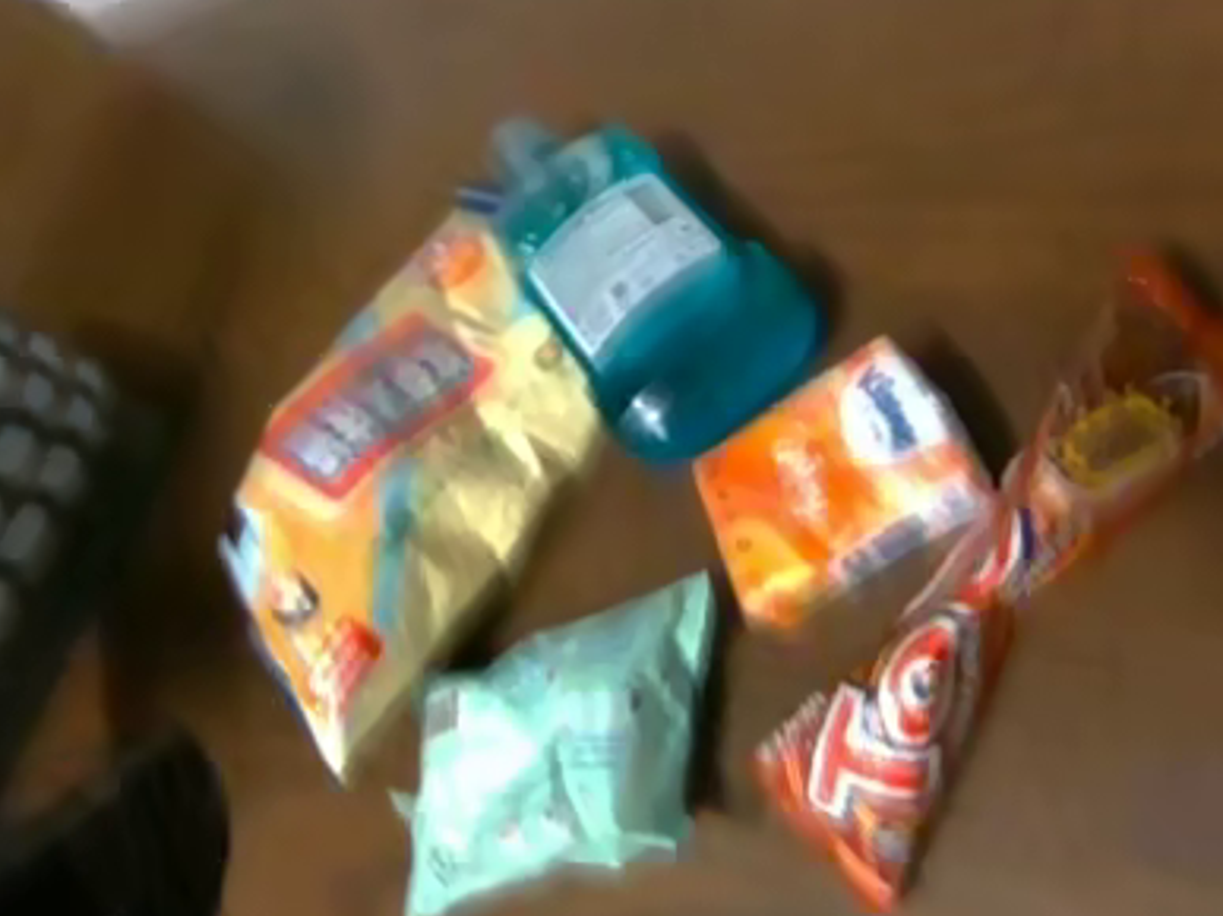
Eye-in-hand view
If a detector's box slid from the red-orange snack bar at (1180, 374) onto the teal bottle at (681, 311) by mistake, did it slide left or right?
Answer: left
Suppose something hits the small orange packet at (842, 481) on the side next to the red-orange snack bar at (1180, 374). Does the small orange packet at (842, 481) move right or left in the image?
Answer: left
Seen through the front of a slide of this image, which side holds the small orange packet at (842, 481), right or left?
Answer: right
